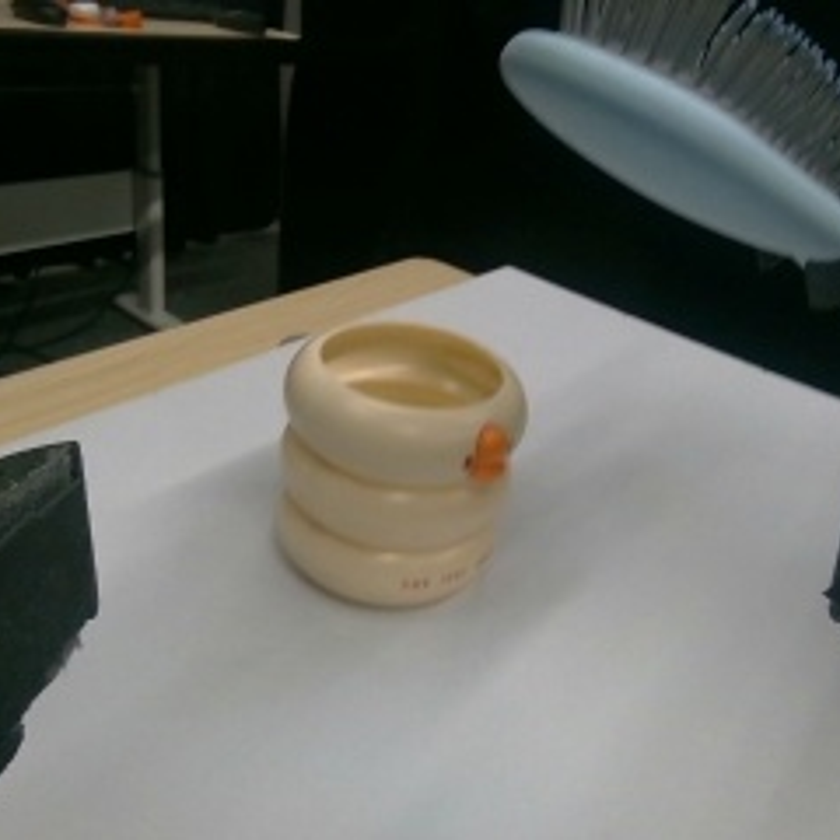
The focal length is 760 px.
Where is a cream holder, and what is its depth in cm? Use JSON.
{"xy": [407, 411], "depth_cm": 28.1}
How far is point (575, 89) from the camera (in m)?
0.160
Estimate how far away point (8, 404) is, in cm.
45.3
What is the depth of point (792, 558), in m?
0.404
